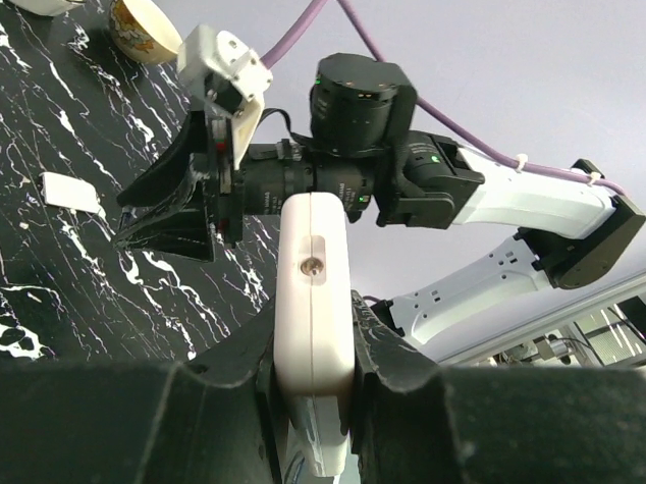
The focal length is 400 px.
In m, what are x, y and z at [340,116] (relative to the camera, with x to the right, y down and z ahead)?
(0.012, -0.085, 0.271)

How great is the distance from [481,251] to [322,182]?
62.1cm

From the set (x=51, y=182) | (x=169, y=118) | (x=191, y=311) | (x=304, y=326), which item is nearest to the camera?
(x=304, y=326)

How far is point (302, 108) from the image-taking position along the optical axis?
0.81 metres

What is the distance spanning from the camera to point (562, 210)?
38.6cm

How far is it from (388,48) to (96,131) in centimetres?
54.4

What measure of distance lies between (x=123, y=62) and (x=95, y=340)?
449mm

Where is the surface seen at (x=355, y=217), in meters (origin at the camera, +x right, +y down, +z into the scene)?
(0.029, -0.022, 0.354)

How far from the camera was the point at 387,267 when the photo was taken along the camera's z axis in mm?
879

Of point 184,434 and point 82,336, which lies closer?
point 184,434

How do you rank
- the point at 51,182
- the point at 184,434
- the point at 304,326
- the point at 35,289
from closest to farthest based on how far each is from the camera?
the point at 184,434
the point at 304,326
the point at 35,289
the point at 51,182

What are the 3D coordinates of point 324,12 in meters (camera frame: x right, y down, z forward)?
(0.003, -0.439, 0.758)

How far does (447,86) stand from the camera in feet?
2.46

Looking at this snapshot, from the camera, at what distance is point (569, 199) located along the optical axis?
37.8 cm

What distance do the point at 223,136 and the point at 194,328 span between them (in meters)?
0.24

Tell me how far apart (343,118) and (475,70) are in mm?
586

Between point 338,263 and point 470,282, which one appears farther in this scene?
point 470,282

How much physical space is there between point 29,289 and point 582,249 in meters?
0.52

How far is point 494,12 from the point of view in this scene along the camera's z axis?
703mm

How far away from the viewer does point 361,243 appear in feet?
2.87

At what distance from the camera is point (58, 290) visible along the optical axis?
318 millimetres

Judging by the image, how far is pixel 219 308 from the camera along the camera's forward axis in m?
0.48
